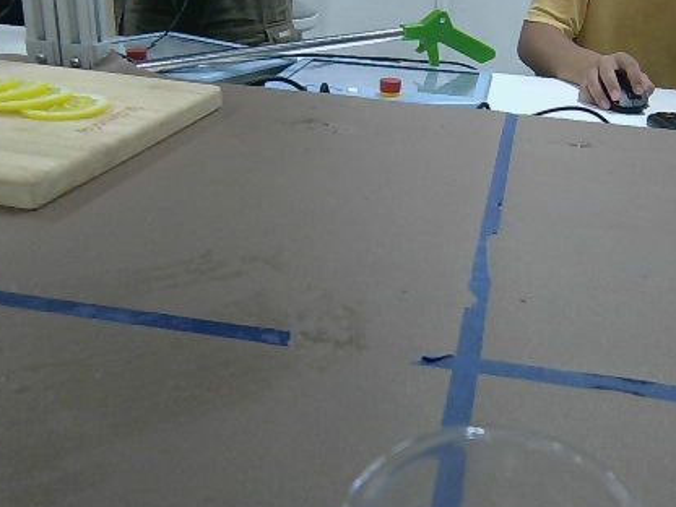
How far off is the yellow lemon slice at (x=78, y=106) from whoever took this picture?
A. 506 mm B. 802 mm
A. 506 mm
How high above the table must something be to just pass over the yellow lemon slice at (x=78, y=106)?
21 mm
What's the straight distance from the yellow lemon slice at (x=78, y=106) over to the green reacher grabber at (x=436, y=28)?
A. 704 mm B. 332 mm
A. 704 mm
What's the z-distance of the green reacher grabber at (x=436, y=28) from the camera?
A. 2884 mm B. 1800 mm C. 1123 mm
C. 1123 mm
